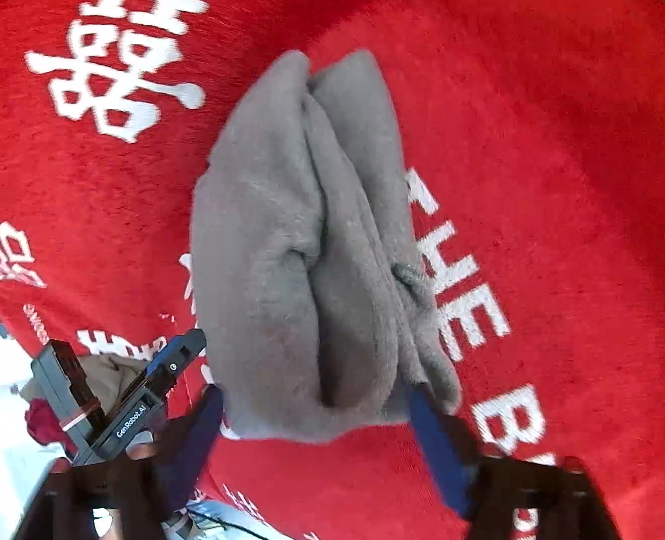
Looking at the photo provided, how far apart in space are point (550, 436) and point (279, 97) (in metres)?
0.236

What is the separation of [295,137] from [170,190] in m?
0.247

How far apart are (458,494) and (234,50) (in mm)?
321

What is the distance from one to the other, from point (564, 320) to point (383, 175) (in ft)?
0.381

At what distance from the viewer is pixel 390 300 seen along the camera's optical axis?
0.137 metres

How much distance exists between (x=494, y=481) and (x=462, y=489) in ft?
0.033

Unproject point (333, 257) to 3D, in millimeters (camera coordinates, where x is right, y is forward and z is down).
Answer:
(0, 158, -6)

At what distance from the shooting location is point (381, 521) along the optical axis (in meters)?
0.157

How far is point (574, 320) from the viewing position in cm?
9.8

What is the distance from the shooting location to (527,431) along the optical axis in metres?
0.105

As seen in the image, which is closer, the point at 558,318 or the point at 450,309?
the point at 558,318

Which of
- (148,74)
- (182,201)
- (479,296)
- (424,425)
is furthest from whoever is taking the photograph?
(182,201)

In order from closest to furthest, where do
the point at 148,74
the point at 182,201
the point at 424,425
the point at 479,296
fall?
the point at 424,425
the point at 479,296
the point at 148,74
the point at 182,201

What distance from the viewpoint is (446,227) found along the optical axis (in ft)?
0.486

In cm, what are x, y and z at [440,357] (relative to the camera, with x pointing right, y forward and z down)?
(5.2, 13.7, 4.0)

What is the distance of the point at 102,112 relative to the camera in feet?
0.725

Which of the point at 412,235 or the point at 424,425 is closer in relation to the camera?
the point at 424,425

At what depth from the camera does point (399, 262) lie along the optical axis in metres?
0.152

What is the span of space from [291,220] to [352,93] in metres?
0.098

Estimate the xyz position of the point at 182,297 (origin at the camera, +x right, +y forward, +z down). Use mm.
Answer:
(-290, 553, 48)

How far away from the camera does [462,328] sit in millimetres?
138

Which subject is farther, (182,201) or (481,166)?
(182,201)

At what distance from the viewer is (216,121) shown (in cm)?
27.9
